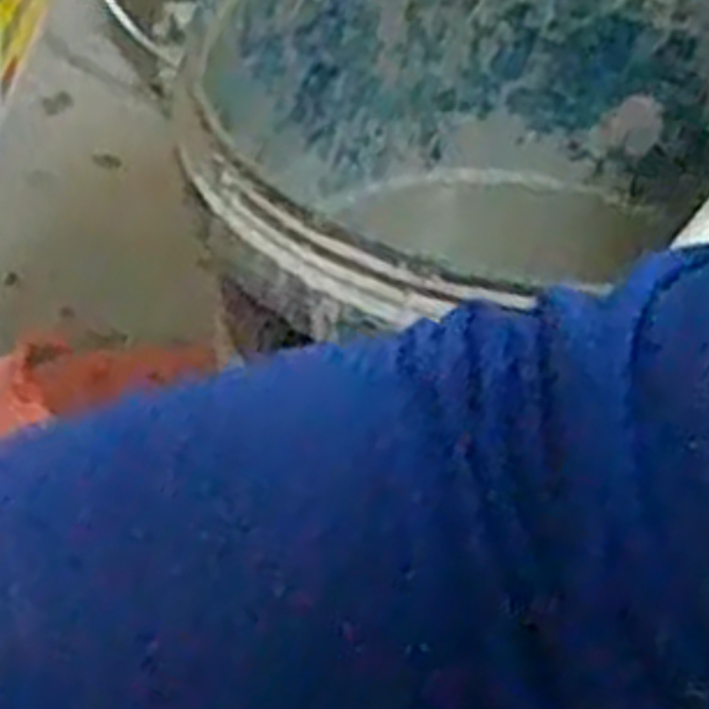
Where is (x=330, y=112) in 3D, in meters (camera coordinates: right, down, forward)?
(-0.012, -0.124, 0.808)

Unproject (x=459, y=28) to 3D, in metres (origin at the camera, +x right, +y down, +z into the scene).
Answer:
(0.054, -0.167, 0.810)

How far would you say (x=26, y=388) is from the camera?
2.783ft

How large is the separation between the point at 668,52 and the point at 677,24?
0.02 m

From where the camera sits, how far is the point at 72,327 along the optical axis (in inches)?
40.23

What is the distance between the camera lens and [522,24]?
31.96 inches

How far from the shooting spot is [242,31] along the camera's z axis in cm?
72.5

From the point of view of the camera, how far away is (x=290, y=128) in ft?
2.62

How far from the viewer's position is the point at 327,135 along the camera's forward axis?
817mm

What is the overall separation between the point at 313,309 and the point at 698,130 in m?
0.32

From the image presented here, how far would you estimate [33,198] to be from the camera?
3.551 ft

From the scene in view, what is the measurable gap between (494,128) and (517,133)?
1.3 centimetres

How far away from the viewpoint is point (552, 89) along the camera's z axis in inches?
32.83

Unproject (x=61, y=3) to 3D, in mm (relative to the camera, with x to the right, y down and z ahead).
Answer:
(-231, -276, 1221)

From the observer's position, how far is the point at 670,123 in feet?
2.72
